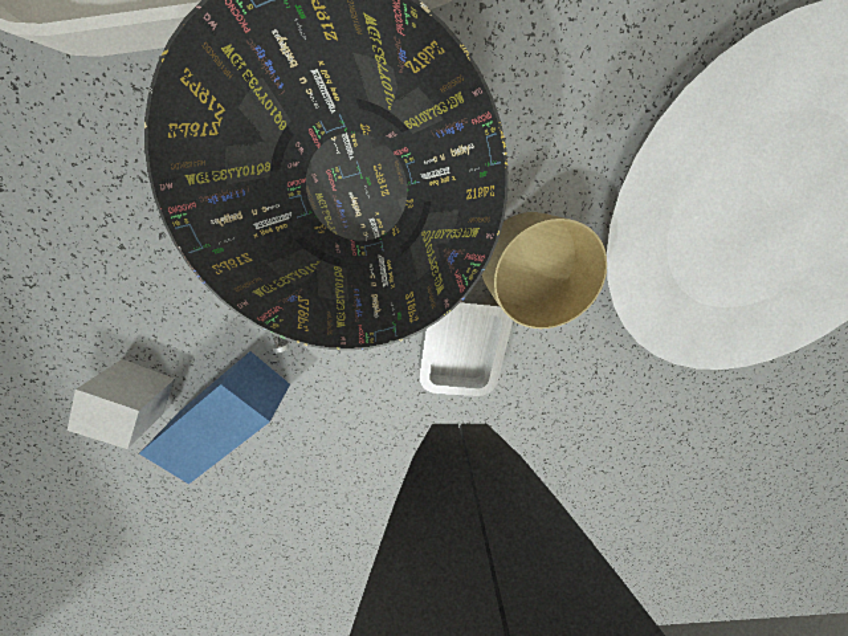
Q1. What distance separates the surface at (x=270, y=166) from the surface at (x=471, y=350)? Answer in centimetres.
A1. 17.7 centimeters

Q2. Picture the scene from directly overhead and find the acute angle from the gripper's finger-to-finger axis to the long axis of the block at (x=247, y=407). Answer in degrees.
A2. 39 deg

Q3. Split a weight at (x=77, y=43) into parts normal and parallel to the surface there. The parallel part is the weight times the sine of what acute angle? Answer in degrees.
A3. 90 deg

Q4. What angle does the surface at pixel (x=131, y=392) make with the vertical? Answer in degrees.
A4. 0 deg

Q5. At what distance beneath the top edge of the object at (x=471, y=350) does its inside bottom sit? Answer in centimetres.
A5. 1.5 centimeters

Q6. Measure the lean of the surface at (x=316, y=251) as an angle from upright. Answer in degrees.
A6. 35 deg

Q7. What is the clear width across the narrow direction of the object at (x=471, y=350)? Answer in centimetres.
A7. 4.5 centimeters

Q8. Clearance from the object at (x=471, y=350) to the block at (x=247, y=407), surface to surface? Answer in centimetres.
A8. 10.4 centimeters

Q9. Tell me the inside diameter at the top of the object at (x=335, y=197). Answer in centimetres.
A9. 14.7 centimeters

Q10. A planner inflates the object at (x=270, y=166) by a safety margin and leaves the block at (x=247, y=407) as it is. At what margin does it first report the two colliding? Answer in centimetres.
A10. 7.8 centimeters

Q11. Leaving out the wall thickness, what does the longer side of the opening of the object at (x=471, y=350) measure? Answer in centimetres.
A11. 6.1 centimeters

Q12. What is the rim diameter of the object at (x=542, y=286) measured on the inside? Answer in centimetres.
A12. 6.5 centimeters

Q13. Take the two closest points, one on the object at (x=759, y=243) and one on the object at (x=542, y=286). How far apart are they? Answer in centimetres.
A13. 1.6 centimeters

